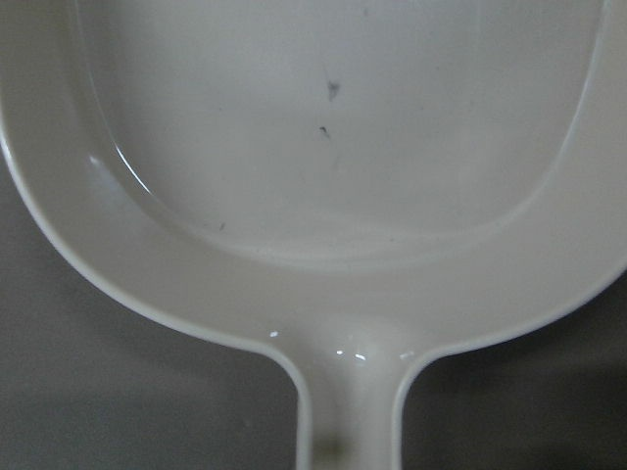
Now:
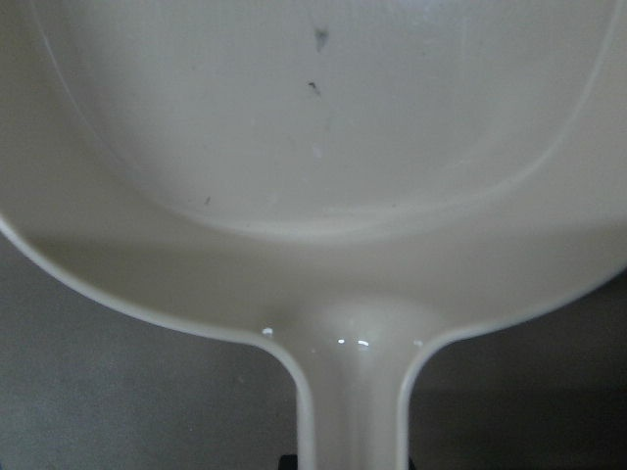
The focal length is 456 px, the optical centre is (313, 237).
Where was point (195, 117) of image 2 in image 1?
[215, 114]
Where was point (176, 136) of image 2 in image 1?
[195, 134]
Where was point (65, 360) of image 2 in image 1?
[47, 397]
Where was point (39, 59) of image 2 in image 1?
[67, 56]
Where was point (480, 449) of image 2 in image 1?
out of view
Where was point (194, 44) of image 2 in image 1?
[218, 47]
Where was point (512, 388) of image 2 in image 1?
[557, 424]
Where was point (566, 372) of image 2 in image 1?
[613, 403]
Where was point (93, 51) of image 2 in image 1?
[120, 53]
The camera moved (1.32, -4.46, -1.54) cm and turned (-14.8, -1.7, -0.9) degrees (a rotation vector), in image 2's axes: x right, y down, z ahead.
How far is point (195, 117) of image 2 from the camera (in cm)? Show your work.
In image 1: (215, 114)
Lens distortion: small
Without the rotation = (215, 114) rotated by (14.8, 1.7, 0.9) degrees = (222, -26)
Shift in y = -26 − 117 = -143 px
Pixels from centre = -26 − 237 = -263 px
Depth = (focal length × move down − pixels from centre × move ahead) ÷ shift = (456 × (-4.46) − (-263) × (-1.54)) ÷ (-143) = (-2033.76 − 405.02) ÷ (-143) = -2438.78 ÷ (-143) = 17.1 cm
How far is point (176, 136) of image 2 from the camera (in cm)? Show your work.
In image 1: (195, 134)
Lens distortion: small
Without the rotation = (195, 134) rotated by (14.8, 1.7, 0.9) degrees = (201, -1)
Shift in y = -1 − 136 = -137 px
Pixels from centre = -1 − 237 = -238 px
Depth = (focal length × move down − pixels from centre × move ahead) ÷ shift = (456 × (-4.46) − (-238) × (-1.54)) ÷ (-137) = (-2033.76 − 366.52) ÷ (-137) = -2400.28 ÷ (-137) = 17.5 cm
